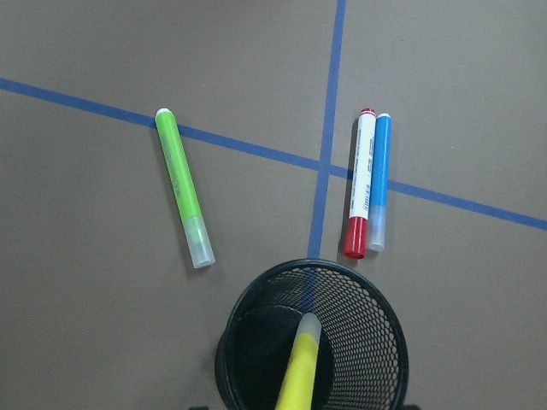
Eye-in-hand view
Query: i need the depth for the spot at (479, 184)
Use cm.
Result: 37.5 cm.
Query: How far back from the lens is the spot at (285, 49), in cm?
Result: 39.2 cm.
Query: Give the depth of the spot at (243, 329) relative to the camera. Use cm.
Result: 27.3 cm.
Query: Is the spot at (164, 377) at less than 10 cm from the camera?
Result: No.
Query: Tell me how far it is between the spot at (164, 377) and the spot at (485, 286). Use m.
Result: 0.263 m.
